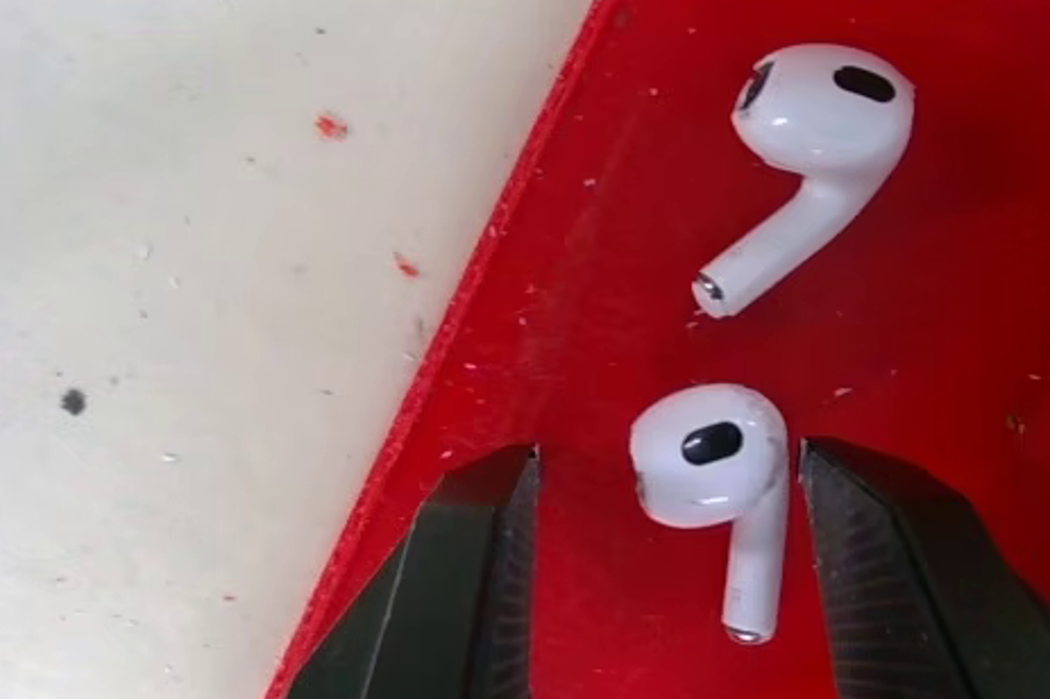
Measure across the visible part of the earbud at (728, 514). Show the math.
Real size ≈ 1.8 cm
Opposite edges: (647, 514), (785, 514)
Apparent size = 785 - 647 = 138 px
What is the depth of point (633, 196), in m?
0.113
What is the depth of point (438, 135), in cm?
11.1
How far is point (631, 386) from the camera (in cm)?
11.5
